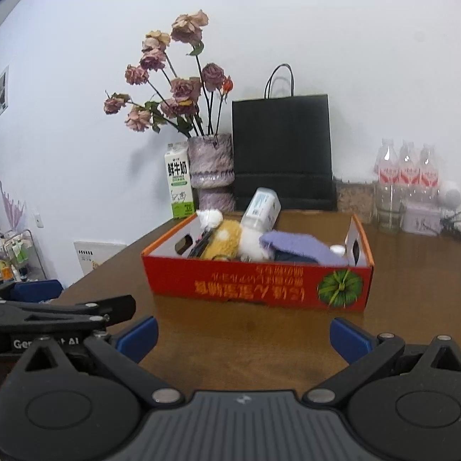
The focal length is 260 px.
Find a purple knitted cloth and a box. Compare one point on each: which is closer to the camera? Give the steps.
Purple knitted cloth: at (306, 245), depth ≈ 41.9 cm
Box: at (174, 274), depth ≈ 37.5 cm
Comparison: 37.5 < 41.9
Closer: box
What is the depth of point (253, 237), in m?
0.443
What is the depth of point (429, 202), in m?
0.576
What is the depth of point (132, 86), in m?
0.763
